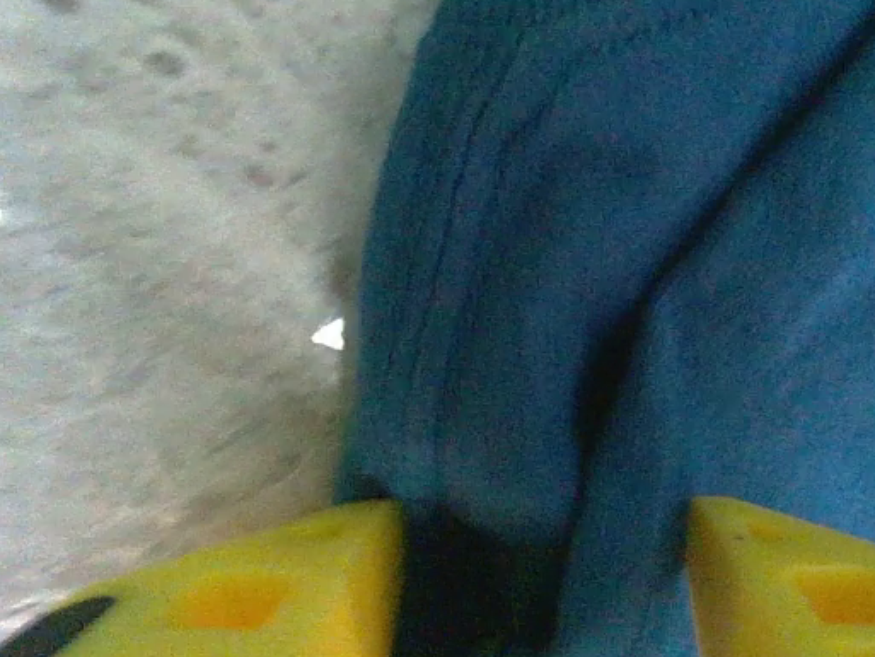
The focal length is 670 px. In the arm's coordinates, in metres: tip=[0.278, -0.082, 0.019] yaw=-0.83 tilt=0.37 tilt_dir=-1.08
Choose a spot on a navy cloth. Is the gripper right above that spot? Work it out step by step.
Navy cloth: pixel (720, 231)
Spot straight below the gripper: (543, 534)
Offset right in the picture: about 0.025 m
Offset up in the picture: about 0.041 m
Picture right, in the arm's axes = (cos(yaw), sin(yaw)) = (cos(-0.83), sin(-0.83)) = (0.675, -0.738)
Picture up, in the arm's axes = (-sin(yaw), cos(yaw)) = (0.738, 0.675)
Move = offset right * picture right + offset up * picture up = 0.025 * (0.675, -0.738) + 0.041 * (0.738, 0.675) = (0.047, 0.009) m
Goal = tip + move = (0.278, -0.082) + (0.047, 0.009) = (0.325, -0.073) m
Length of the move = sqrt(0.047^2 + 0.009^2) = 0.048 m
Lined up (within 0.02 m)? 0.048 >= 0.02, so no
